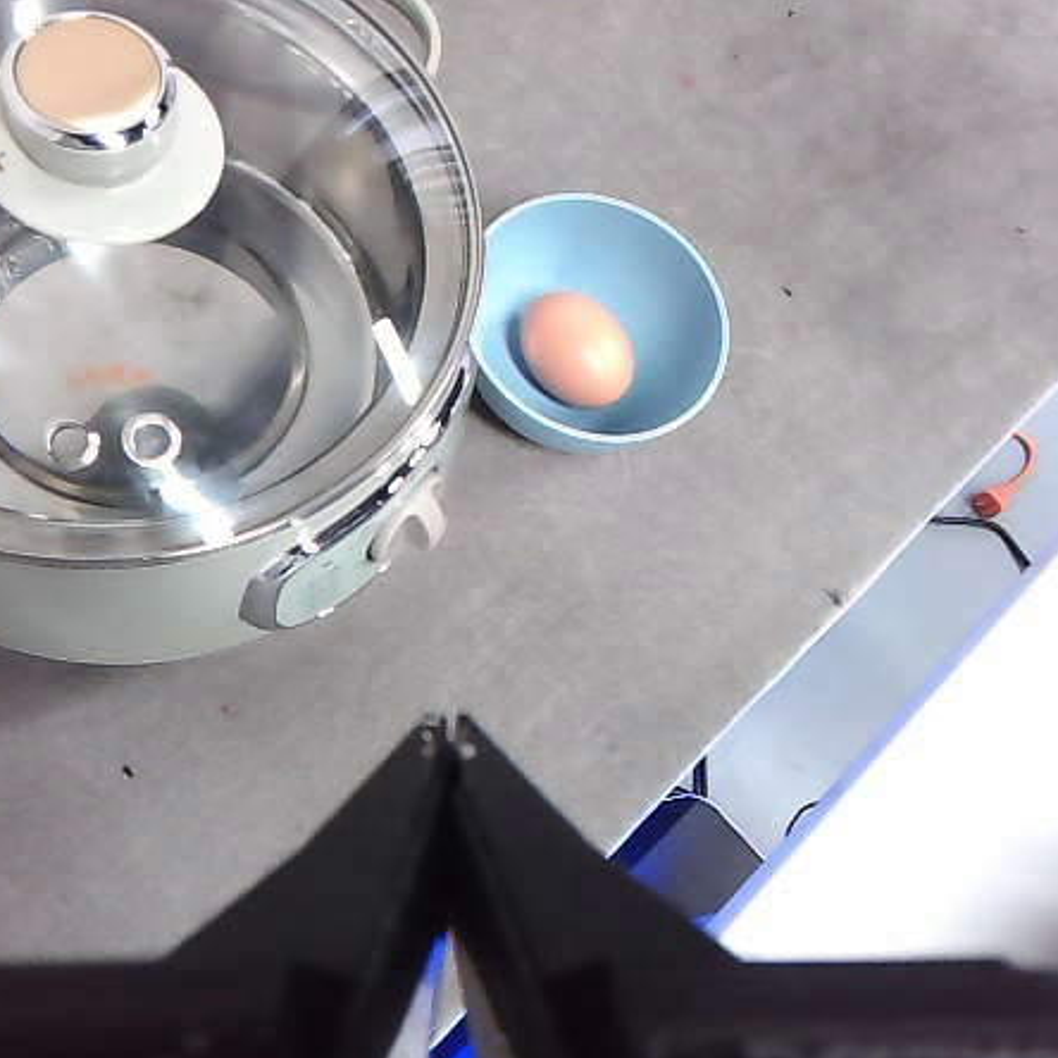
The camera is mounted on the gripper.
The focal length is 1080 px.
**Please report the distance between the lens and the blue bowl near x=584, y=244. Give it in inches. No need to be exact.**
Somewhere near 19in.

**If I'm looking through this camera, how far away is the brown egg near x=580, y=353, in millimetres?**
Roughly 482mm.

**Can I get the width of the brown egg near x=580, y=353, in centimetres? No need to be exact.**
Approximately 5cm.

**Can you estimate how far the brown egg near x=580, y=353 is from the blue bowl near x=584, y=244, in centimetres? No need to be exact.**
About 5cm, straight-line.

